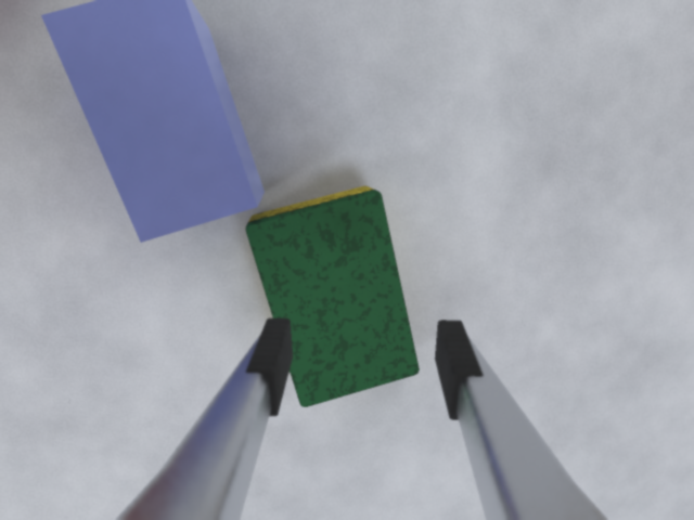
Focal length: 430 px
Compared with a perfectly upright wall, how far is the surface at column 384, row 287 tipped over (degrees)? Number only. 90
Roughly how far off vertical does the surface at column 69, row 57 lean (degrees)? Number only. 90
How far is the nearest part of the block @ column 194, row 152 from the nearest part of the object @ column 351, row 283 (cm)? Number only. 0.8
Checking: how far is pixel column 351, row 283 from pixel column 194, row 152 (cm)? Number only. 8.2
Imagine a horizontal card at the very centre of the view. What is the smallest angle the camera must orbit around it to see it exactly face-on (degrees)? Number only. 16
